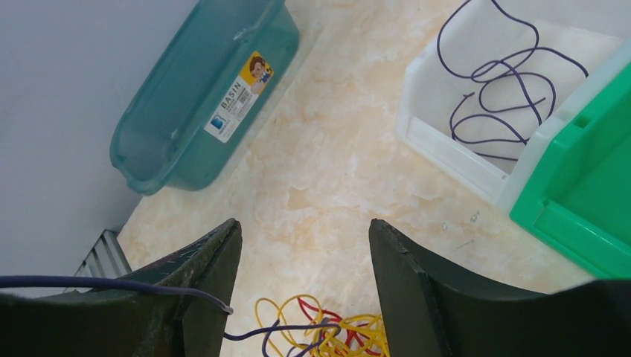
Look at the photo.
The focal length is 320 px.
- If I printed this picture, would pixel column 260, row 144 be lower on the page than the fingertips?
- no
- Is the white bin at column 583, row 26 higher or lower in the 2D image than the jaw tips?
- higher
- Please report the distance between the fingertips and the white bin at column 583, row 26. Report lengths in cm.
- 29.7 cm
